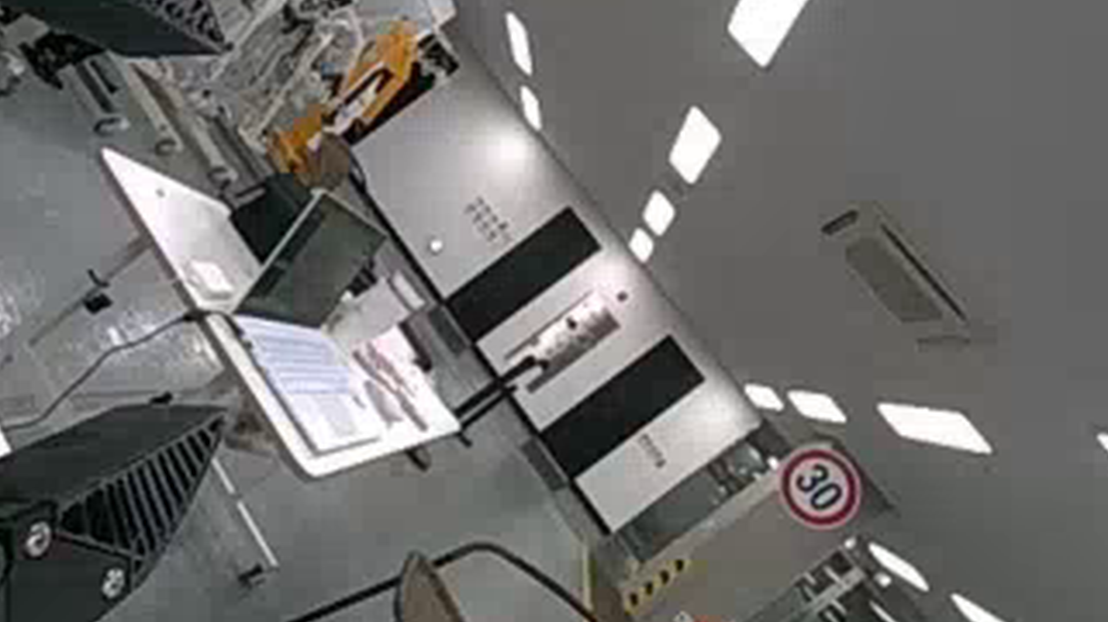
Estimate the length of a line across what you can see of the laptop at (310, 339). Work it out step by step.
True span ≈ 34.2 cm
Endpoints: (310, 205), (310, 440)
Span in the image = 440 − 205 = 235 px
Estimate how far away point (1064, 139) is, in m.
2.36
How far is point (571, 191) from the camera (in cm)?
907.1
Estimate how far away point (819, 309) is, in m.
5.26
